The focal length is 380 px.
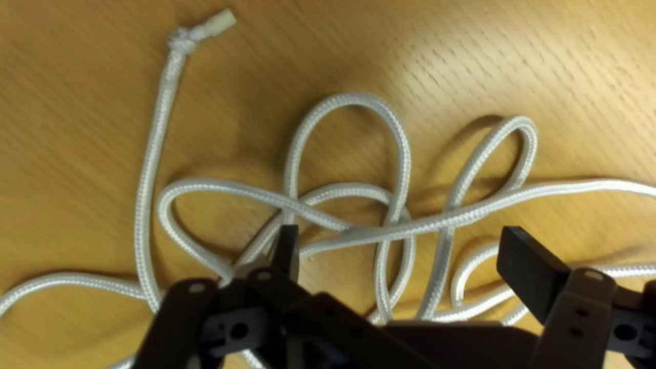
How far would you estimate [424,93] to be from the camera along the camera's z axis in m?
0.18

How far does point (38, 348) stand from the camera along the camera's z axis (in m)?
0.20

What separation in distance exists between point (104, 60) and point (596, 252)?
26.0cm

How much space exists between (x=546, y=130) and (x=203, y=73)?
0.16 m

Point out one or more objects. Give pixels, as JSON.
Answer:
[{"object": "white rope", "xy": [366, 234]}]

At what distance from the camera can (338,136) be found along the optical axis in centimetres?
17.9

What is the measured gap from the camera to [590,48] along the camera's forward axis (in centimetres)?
17.3

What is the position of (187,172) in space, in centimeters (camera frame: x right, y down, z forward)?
(-6.8, -0.7, 18.0)

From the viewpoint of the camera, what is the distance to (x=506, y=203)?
0.18 meters

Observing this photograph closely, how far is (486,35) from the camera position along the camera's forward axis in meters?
0.17

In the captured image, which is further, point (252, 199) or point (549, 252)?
point (252, 199)

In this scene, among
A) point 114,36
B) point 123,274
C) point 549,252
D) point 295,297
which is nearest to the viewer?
point 295,297

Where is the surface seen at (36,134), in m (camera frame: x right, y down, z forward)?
(-0.134, -0.024, 0.172)

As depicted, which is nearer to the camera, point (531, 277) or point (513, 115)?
point (531, 277)

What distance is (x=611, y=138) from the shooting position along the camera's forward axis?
185 mm

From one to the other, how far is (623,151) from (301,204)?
16.2 cm

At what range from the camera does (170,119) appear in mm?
173

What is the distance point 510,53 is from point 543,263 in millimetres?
98
